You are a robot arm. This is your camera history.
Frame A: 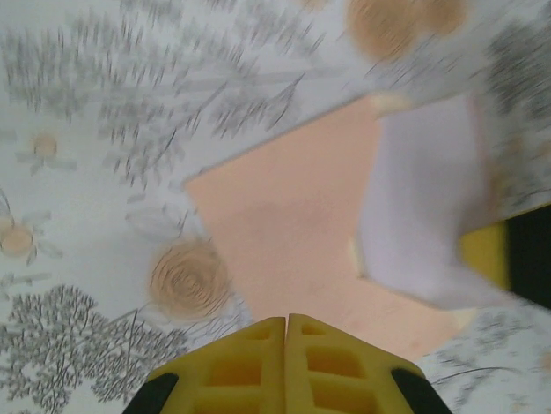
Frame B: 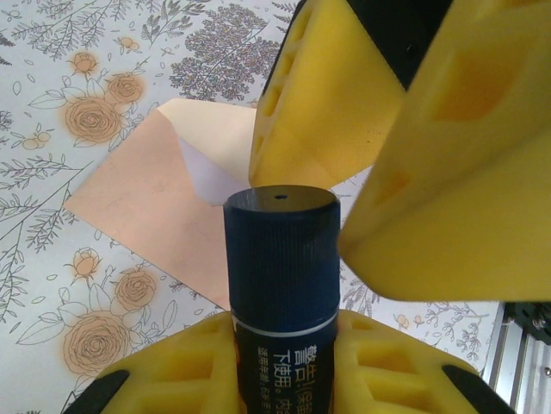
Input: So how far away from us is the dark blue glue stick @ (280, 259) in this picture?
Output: About 6.2 cm
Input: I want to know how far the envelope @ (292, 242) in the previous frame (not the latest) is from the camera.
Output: About 18.5 cm
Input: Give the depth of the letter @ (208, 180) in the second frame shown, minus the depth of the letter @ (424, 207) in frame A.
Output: 8.5 cm
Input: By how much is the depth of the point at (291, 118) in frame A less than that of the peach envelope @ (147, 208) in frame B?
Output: 8.5 cm
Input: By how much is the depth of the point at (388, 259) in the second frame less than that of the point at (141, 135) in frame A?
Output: 11.4 cm
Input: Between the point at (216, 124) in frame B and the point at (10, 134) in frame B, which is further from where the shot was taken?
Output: The point at (216, 124) in frame B
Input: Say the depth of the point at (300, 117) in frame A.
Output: About 18.0 cm
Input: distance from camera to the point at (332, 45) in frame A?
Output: About 18.1 cm
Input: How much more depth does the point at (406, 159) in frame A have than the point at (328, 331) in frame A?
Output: About 11.9 cm
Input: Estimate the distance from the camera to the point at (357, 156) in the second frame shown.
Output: About 10.9 cm
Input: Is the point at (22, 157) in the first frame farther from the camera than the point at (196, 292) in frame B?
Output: No
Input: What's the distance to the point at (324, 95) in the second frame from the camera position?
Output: About 9.9 cm
